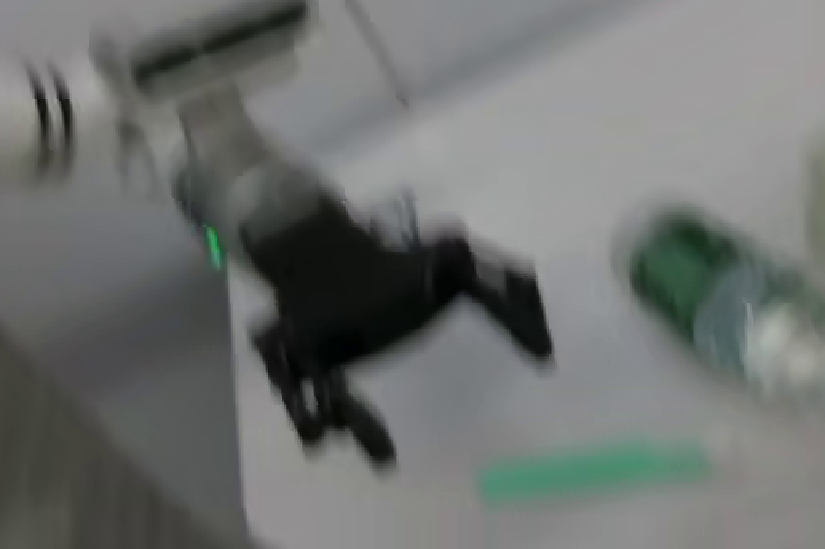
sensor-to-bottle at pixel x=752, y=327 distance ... 46.2 centimetres.
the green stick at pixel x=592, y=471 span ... 11.7 centimetres.
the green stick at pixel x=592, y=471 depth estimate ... 47.1 centimetres.
